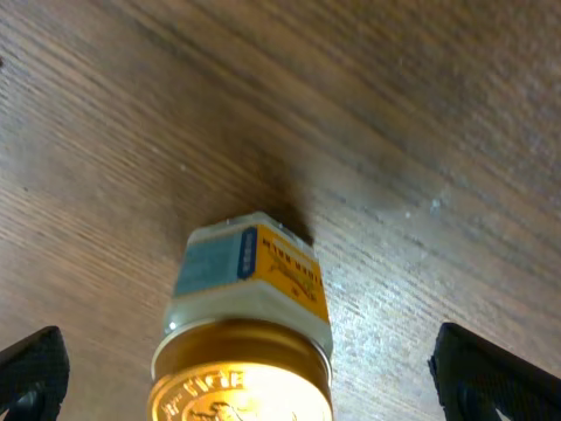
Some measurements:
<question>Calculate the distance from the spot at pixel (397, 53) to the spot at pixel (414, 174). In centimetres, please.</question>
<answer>3 cm.</answer>
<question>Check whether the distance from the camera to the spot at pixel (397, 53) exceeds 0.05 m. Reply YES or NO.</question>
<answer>YES.</answer>
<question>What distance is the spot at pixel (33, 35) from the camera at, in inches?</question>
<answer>3 in.</answer>
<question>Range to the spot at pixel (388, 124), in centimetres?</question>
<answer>10 cm.</answer>
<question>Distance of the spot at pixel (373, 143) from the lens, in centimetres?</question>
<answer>10 cm.</answer>
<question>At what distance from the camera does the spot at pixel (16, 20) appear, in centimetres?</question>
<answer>8 cm.</answer>
